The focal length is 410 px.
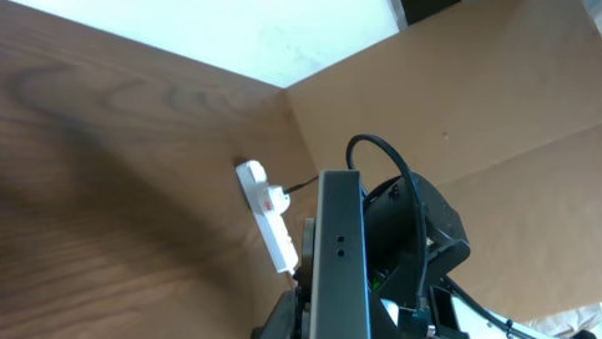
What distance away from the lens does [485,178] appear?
3.216ft

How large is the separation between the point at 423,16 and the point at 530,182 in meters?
0.505

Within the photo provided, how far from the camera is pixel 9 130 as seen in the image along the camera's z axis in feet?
1.306

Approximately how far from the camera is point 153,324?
0.453 m

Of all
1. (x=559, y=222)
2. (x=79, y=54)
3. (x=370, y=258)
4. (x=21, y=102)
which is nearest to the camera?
(x=370, y=258)

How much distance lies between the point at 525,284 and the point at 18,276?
1009mm

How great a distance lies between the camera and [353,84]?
1106 mm

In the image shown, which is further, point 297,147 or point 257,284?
point 297,147

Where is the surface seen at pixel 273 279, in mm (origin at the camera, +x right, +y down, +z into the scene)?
(-46, 194, 721)

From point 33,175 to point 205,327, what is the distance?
261mm

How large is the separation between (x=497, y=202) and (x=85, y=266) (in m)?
0.898

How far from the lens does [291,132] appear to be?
1.096 meters

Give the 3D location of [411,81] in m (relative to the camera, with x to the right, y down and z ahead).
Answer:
(0.294, -0.232, 1.043)

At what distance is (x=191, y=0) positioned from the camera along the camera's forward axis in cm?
58.1

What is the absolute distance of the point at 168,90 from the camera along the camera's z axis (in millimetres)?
658

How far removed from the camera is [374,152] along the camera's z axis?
1083 millimetres

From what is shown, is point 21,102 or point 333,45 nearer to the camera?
point 21,102

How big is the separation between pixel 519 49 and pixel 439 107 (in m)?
0.237

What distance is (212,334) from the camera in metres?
0.528

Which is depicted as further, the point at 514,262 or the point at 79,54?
the point at 514,262

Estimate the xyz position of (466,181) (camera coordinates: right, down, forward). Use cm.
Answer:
(42.4, 3.0, 99.6)

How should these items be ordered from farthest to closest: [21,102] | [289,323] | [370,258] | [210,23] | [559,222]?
[559,222] → [210,23] → [21,102] → [370,258] → [289,323]

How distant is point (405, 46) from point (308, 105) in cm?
31.0
